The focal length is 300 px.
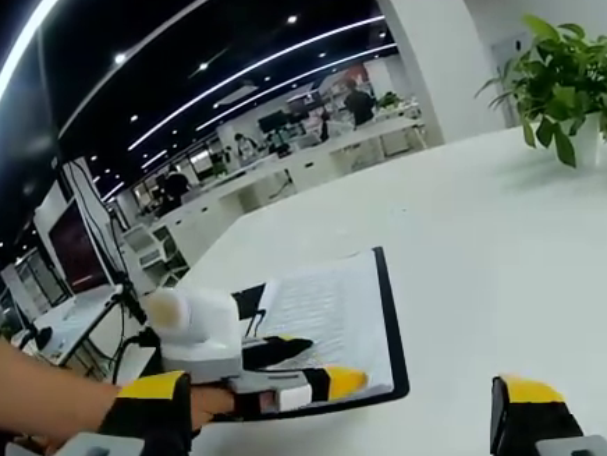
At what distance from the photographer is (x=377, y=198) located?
0.777 meters

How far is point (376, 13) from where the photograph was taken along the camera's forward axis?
4144 millimetres

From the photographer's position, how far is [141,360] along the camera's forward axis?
0.518 m

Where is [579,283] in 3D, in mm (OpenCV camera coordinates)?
(321, 58, 225)

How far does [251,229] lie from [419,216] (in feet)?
2.142

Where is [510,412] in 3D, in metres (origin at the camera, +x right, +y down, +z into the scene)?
(0.083, 0.074, 0.080)

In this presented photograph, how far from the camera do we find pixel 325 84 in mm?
5972

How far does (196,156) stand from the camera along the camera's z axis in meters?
5.759

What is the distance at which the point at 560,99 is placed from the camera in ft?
1.169

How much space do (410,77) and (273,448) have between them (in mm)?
3412

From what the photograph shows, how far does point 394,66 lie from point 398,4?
4.238 m

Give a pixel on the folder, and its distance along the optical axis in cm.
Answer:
[345,315], 37.5 cm

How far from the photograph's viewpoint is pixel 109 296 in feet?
1.852

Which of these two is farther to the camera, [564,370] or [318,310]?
[318,310]

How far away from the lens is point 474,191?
22.43 inches

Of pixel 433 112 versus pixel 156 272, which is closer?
pixel 433 112

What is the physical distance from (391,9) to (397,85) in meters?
4.123

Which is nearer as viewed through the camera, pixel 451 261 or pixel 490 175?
pixel 451 261
